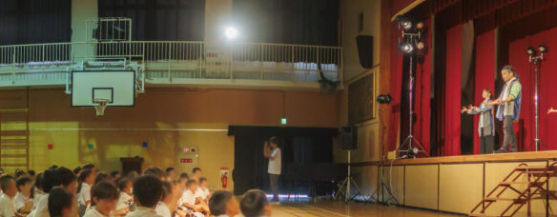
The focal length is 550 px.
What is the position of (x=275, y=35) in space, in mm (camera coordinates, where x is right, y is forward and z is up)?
(-130, 16100, 2114)

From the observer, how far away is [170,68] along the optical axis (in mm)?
14905

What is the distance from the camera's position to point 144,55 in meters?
15.5

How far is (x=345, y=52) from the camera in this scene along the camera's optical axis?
15.9m

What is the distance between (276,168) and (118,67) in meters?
5.12

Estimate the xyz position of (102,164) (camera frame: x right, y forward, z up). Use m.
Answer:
(-5.02, 15.05, -1.58)

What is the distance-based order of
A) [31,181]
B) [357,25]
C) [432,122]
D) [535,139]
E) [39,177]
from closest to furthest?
1. [39,177]
2. [31,181]
3. [535,139]
4. [432,122]
5. [357,25]

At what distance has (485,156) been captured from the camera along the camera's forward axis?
908 centimetres

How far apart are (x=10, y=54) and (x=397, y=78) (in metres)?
11.0

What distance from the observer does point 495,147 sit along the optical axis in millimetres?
10957

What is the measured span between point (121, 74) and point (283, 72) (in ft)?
15.0

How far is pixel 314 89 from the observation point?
15.8 m

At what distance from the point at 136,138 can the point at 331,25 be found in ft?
21.6

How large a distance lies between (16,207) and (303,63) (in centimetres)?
1011

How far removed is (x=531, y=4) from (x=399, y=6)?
3062 mm

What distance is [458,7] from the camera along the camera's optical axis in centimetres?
1178

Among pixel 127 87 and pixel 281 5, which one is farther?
pixel 281 5

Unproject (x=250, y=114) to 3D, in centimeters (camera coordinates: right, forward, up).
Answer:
(-83, 1571, -18)

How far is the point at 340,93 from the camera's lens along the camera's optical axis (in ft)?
53.0

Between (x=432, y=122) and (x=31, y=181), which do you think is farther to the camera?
(x=432, y=122)

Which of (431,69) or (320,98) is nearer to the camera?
(431,69)

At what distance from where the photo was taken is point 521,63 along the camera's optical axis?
1108 cm

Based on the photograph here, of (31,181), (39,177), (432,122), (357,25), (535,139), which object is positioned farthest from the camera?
(357,25)
